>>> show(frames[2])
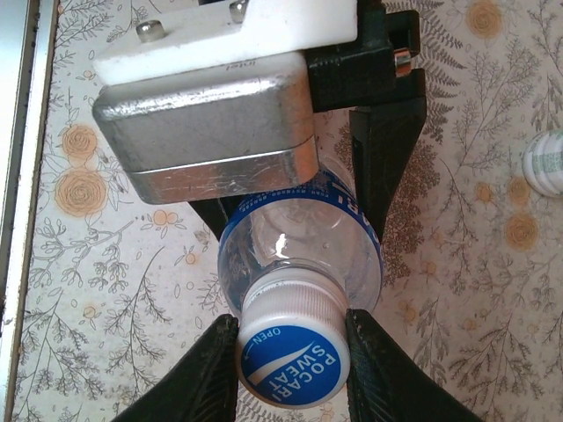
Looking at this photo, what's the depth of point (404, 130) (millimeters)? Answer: About 118 mm
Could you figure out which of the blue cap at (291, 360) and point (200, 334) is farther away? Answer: Point (200, 334)
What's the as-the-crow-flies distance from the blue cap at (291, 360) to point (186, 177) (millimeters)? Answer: About 51 mm
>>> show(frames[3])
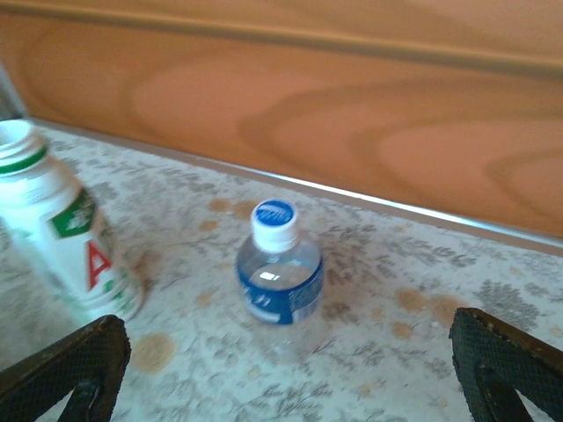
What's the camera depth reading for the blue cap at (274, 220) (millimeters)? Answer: About 211 mm
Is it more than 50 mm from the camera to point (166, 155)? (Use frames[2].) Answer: Yep
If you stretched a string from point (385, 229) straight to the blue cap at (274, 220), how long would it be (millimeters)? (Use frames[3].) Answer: About 251 mm
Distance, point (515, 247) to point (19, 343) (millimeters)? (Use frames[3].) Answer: About 537 mm
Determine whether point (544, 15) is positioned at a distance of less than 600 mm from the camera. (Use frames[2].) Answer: Yep
